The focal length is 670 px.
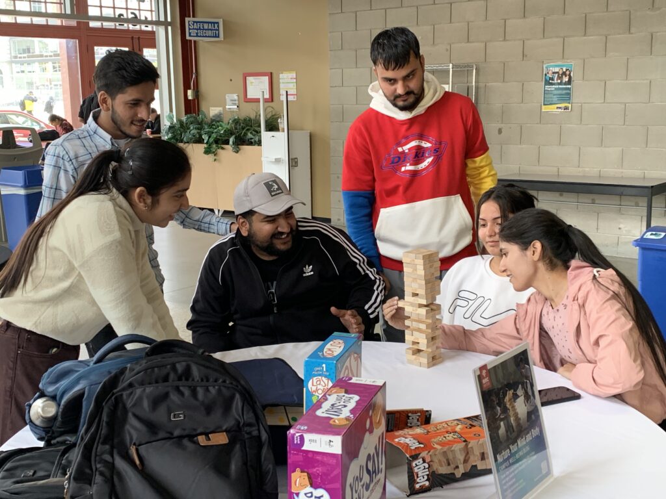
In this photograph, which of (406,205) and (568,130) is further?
(568,130)

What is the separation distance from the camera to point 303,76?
809 centimetres

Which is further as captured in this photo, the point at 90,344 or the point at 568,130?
the point at 568,130

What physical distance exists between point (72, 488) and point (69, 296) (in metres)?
0.78

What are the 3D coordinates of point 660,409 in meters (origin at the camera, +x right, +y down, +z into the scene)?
(0.82, 0.40, 1.66)

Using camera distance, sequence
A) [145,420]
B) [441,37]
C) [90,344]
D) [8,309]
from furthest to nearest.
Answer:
[441,37]
[90,344]
[8,309]
[145,420]

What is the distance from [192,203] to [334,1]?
320cm

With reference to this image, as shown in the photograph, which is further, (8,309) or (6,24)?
(6,24)

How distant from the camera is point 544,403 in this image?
1.58 meters

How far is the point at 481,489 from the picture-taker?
4.09ft

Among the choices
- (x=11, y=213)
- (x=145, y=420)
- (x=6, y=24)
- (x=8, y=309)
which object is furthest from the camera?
(x=6, y=24)

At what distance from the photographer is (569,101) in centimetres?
597

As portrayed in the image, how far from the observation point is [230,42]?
29.1ft

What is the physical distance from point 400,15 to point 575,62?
192 cm

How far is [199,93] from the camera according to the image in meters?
9.38

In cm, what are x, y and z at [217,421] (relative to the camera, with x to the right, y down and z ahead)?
(-19, 28, 110)

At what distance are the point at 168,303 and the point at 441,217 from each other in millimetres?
2937

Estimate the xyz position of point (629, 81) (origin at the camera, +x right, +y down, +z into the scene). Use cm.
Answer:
(250, -142, 564)

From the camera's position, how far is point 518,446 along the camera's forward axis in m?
1.19

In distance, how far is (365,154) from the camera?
8.53 feet

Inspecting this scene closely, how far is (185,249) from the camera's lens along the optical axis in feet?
23.0

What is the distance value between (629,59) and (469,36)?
1.50m

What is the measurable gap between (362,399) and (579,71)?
220 inches
